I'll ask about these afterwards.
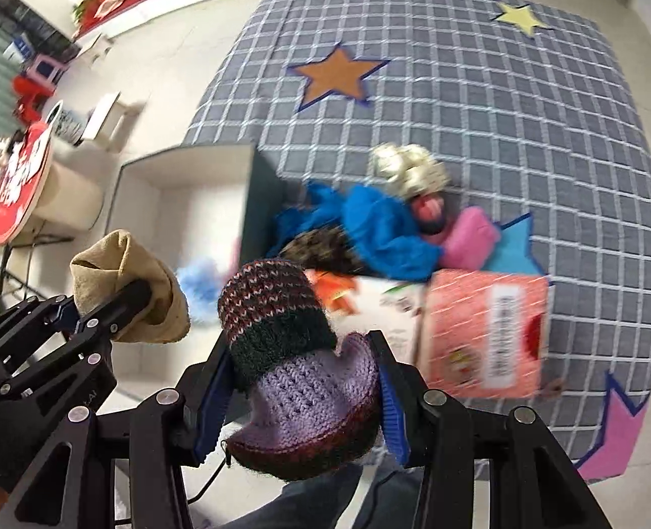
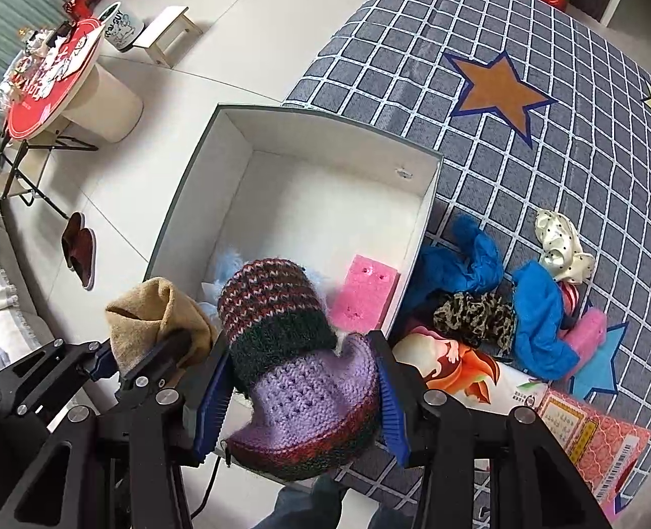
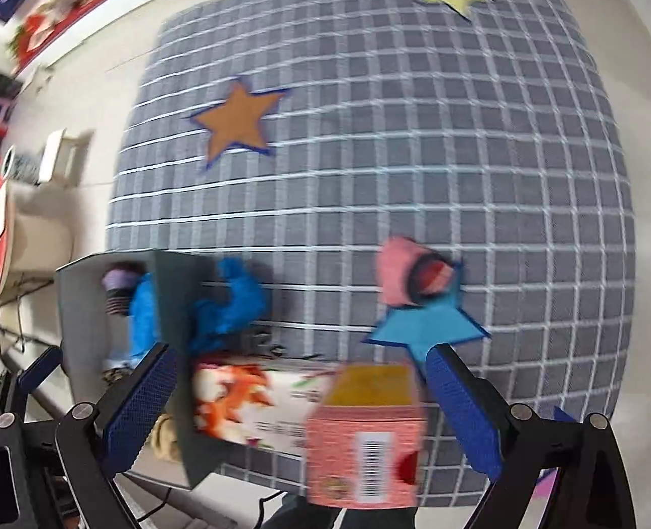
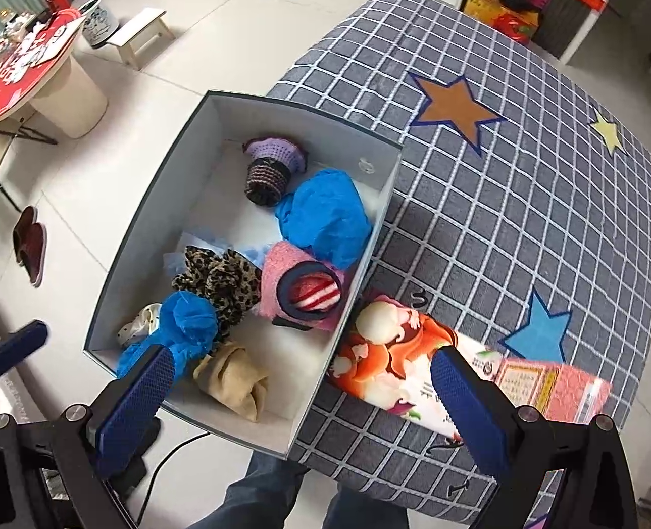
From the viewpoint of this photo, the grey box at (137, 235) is 24.0 centimeters away.
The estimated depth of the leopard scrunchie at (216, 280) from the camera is 25.2 centimeters.
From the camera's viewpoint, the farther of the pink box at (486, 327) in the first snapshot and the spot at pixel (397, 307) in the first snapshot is the spot at pixel (397, 307) in the first snapshot.
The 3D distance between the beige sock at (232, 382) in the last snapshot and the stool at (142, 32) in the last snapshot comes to 156.8 centimeters.
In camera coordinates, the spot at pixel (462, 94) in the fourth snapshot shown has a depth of 37.7 centimeters.
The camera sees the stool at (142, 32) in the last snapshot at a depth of 95.3 centimeters.
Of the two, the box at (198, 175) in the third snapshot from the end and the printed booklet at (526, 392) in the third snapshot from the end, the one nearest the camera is the printed booklet.
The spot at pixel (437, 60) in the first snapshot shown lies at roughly 36.2 centimeters from the camera.
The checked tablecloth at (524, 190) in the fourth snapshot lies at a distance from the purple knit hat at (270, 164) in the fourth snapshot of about 32.9 centimeters.
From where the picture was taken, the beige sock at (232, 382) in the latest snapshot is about 24.9 centimeters away.
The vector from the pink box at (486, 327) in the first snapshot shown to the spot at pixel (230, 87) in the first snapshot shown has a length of 48.0 centimeters.
